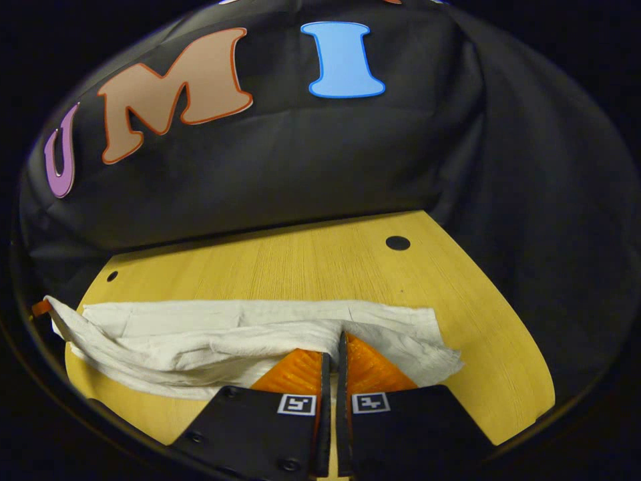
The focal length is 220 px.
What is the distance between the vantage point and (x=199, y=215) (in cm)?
45.8

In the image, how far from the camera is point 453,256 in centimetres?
40.9

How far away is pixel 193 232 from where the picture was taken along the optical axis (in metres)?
0.489

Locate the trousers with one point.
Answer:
[185,341]

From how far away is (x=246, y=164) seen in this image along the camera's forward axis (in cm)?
40.9

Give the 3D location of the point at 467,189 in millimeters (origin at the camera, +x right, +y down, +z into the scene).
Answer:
(455, -187, 540)

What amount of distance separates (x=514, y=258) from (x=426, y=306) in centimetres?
52.8

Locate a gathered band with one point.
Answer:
(433, 357)

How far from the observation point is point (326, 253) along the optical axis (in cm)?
46.8

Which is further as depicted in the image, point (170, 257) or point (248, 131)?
point (170, 257)

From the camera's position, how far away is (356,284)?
378 mm

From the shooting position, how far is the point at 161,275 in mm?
431

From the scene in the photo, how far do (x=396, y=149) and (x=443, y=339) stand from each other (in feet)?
1.492

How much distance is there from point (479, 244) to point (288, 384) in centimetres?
82.1

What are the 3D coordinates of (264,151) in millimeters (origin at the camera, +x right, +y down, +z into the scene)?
(-119, -210, 401)

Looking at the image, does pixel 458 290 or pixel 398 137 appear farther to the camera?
pixel 398 137

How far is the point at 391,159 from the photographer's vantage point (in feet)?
1.501

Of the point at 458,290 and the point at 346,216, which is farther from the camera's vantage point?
the point at 346,216

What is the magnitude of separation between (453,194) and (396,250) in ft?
1.027
